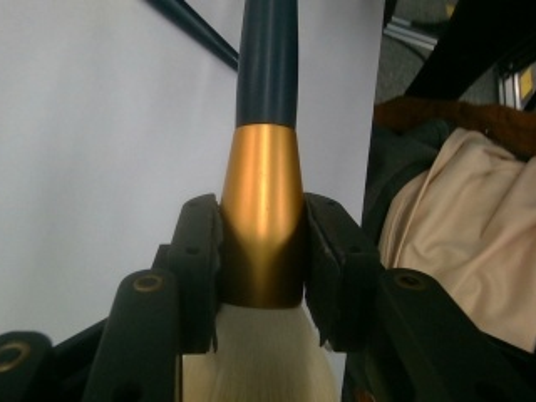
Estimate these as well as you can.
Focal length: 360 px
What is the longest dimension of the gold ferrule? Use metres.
0.039 meters
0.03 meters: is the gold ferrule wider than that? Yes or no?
no
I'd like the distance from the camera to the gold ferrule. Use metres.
0.077 meters
